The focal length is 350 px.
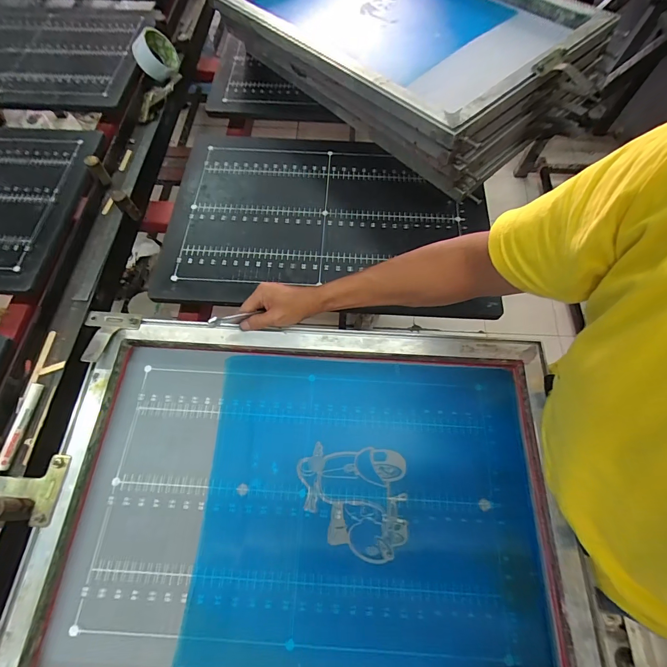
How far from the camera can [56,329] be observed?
0.57m

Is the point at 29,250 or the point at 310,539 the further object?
the point at 29,250

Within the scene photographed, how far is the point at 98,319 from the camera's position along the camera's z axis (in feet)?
1.79

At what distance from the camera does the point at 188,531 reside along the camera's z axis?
451 mm

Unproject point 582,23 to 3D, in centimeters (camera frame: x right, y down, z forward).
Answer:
(45.4, -56.5, 64.0)

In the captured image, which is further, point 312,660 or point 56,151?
point 56,151

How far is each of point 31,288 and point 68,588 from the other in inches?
18.35

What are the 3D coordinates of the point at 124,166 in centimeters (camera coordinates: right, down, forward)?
(-43.5, -34.7, 72.9)

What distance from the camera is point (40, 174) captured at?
28.47 inches

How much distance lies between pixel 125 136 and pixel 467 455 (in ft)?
2.97

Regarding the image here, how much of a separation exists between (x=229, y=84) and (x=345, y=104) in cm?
34.3

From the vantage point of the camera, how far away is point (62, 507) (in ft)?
1.45

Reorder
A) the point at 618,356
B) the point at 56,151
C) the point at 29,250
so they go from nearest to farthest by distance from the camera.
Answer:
the point at 618,356 → the point at 29,250 → the point at 56,151

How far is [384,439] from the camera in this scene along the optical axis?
500 mm

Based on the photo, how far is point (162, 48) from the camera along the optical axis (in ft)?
2.72

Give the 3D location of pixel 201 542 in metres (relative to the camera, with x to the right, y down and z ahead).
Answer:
(-0.167, 0.265, 0.445)

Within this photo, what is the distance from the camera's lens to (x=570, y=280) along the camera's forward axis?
31.0cm

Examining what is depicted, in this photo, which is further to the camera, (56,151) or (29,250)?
(56,151)

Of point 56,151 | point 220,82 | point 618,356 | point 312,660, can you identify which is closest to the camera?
point 618,356

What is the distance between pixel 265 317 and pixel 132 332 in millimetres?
209

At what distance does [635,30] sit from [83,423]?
107.78 inches

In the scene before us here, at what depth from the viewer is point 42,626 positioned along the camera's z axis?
0.40m

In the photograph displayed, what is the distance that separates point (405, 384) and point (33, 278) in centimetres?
65.7
